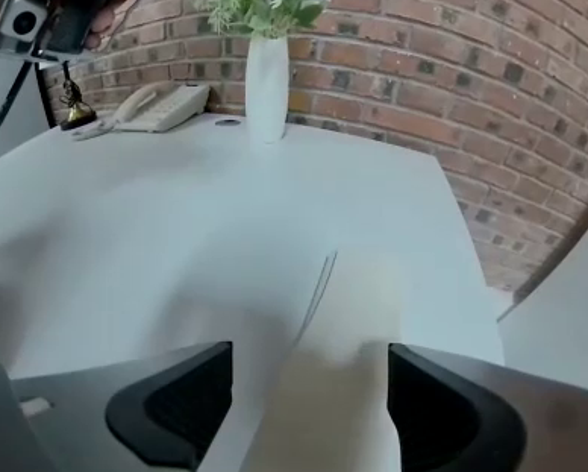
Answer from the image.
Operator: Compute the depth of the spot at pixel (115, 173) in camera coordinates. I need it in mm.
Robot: Roughly 314mm.
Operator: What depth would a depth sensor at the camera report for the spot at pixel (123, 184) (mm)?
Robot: Roughly 292mm.
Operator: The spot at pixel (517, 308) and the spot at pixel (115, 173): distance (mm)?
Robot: Roughly 1157mm.
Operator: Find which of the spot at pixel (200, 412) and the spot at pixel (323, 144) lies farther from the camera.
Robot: The spot at pixel (323, 144).
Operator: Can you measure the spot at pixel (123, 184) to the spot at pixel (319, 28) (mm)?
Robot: Roughly 477mm.
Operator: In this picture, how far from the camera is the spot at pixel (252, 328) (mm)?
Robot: Roughly 156mm.
